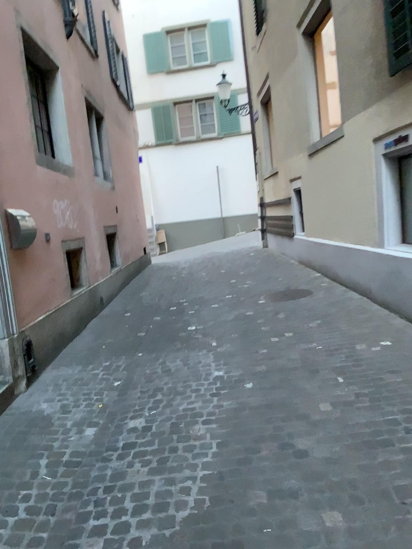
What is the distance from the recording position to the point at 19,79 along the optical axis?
4297mm

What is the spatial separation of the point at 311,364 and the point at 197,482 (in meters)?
1.62

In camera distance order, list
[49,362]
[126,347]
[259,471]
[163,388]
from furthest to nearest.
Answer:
[126,347]
[49,362]
[163,388]
[259,471]

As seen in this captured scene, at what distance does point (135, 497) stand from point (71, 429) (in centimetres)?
92

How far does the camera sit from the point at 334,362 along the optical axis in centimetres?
363

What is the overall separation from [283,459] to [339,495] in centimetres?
40

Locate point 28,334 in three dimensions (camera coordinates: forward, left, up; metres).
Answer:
(3.81, 1.48, -0.55)

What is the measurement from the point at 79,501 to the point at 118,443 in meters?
0.52

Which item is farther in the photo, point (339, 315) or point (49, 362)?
point (339, 315)

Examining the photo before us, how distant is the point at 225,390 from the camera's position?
11.2 ft

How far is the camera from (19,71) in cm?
435

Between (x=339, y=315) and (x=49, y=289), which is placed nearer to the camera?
(x=49, y=289)

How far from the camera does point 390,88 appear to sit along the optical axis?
4285 millimetres

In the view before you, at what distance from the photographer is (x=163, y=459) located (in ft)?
8.46

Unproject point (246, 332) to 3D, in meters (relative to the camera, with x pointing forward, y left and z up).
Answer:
(4.77, -0.44, -0.67)

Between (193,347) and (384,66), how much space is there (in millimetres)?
3221

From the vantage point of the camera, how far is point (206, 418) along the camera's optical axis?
2998mm

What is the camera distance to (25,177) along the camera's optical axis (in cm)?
421

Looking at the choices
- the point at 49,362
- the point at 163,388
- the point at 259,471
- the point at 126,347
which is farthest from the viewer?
the point at 126,347

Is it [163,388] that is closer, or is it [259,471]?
[259,471]

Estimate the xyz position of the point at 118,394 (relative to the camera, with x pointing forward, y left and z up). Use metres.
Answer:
(3.55, 0.68, -0.98)

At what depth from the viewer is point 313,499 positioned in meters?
2.10

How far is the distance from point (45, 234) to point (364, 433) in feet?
11.7
